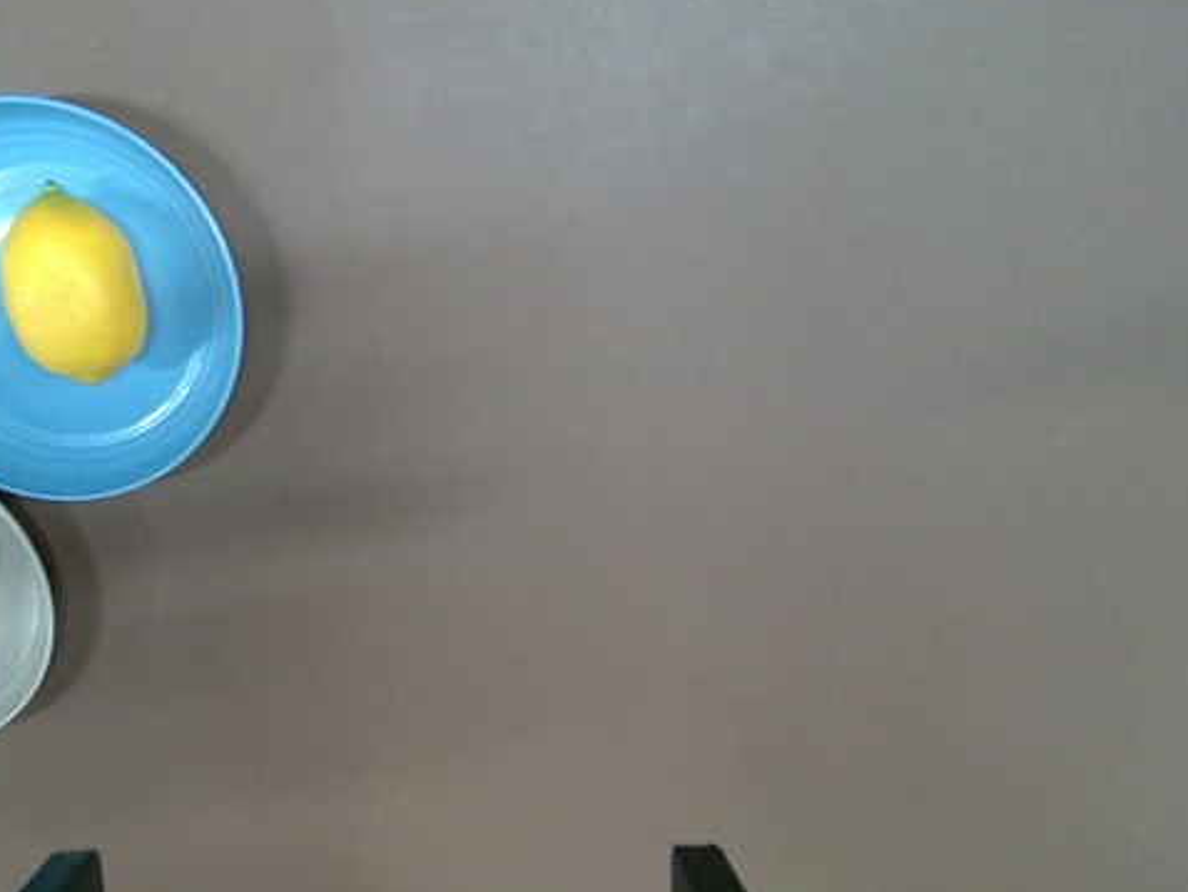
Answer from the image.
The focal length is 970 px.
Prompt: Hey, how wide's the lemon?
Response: 5.8 cm

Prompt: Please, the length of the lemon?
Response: 9.2 cm

